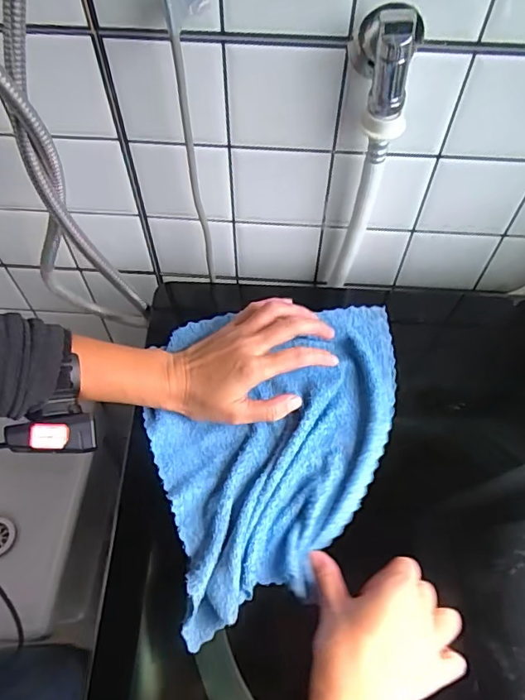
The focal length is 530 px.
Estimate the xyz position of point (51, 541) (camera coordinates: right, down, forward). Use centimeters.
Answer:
(-45.9, 41.8, 115.1)

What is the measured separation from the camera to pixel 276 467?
1.518 feet

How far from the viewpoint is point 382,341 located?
52.9cm

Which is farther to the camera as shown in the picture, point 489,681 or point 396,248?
point 396,248

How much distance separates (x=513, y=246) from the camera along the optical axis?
1.903ft

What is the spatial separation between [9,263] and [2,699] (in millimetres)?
512

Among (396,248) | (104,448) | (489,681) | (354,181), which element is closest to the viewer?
(489,681)

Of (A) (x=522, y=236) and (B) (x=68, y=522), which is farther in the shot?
(B) (x=68, y=522)

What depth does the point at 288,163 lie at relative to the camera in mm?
516

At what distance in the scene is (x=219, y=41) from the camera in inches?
16.68

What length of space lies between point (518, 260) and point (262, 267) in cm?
29.2

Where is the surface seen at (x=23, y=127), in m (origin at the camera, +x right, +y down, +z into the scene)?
(-0.180, -0.168, 0.399)

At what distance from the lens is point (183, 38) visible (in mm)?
424

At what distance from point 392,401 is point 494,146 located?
0.820 feet

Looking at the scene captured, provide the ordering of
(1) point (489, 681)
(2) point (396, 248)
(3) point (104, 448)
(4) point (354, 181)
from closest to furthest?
(1) point (489, 681), (4) point (354, 181), (2) point (396, 248), (3) point (104, 448)

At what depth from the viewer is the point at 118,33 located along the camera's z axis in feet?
1.392

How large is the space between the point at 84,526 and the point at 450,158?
103.9 centimetres

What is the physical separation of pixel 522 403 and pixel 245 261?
1.352 feet

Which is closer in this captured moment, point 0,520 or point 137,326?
point 137,326

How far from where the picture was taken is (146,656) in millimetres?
434

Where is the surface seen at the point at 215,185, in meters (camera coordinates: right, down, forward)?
(-0.049, -0.171, 0.549)

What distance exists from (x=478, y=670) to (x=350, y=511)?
14.6 cm

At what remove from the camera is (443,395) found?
2.465 feet
